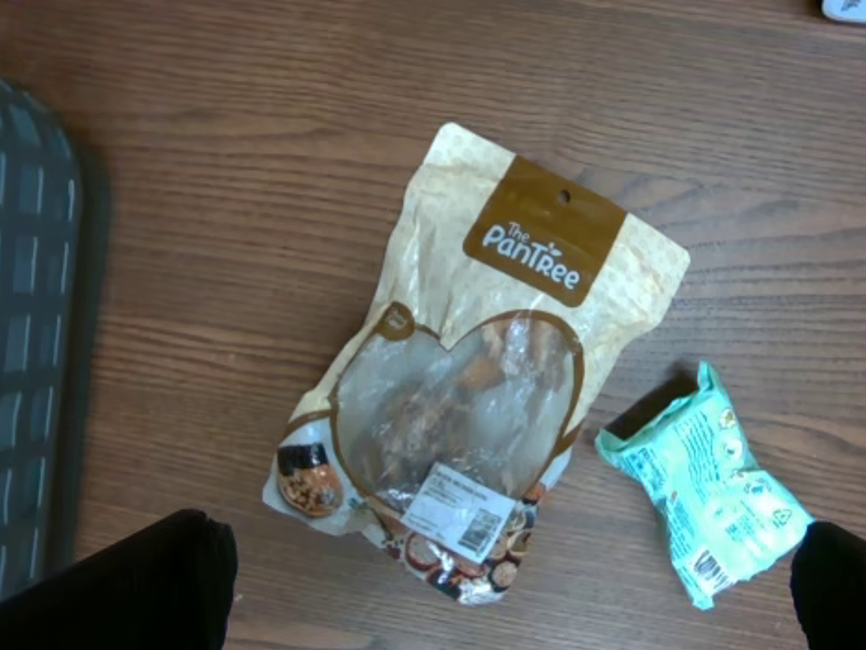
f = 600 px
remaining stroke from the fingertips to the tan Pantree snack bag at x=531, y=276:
8.5 inches.
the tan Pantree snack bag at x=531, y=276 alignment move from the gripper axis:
0.5 inches to the right, then 1.4 inches down.
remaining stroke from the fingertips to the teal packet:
6.6 inches.
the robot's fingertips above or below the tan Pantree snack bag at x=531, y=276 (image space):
Below.
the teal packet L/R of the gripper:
Right.
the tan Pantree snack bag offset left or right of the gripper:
0.5 inches to the right.
